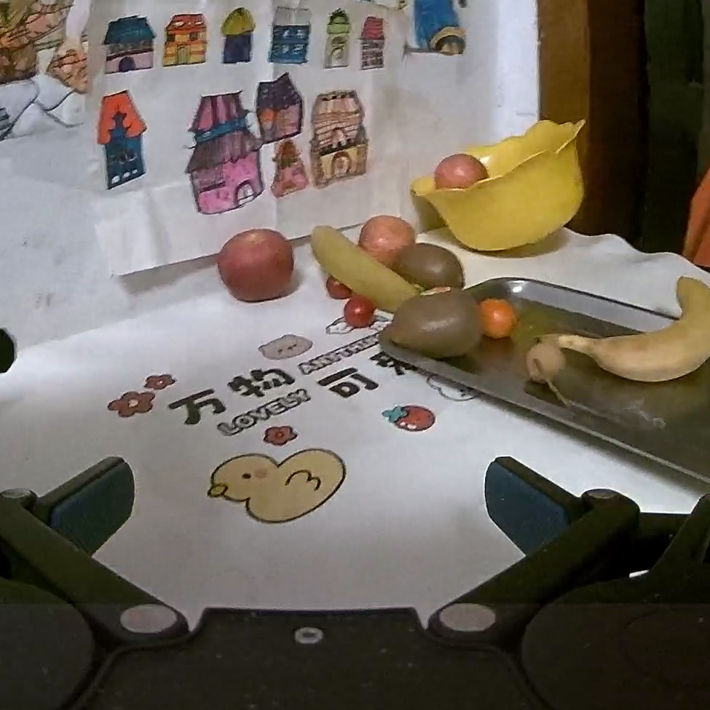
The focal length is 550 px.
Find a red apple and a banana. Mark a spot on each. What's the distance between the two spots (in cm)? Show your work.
Red apple: pixel (256, 261), depth ≈ 46.6 cm
Banana: pixel (668, 352), depth ≈ 31.0 cm
Offset in the image plane ≈ 29.7 cm
Depth offset = 46.6 - 31.0 = 15.6 cm
Straight-line distance = √(offset in the image plane² + depth offset²) = √(29.7² + 15.6²) = 33.5 cm
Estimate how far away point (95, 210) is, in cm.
42.1
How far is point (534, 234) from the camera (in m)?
0.54
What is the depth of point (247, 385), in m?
0.36
